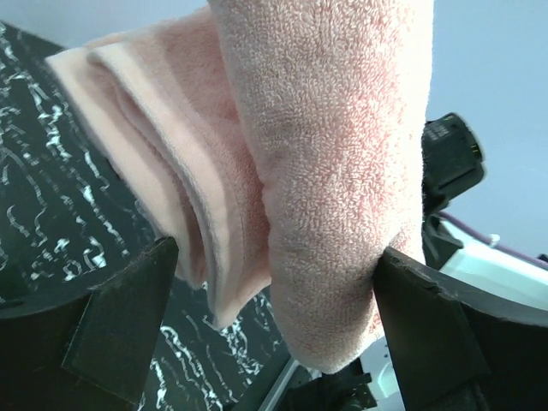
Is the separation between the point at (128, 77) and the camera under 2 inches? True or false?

false

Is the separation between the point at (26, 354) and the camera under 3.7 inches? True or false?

true

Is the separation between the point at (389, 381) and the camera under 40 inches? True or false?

true

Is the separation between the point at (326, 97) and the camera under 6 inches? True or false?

true

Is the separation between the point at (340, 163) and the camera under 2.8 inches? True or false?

false

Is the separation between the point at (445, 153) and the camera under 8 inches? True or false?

false

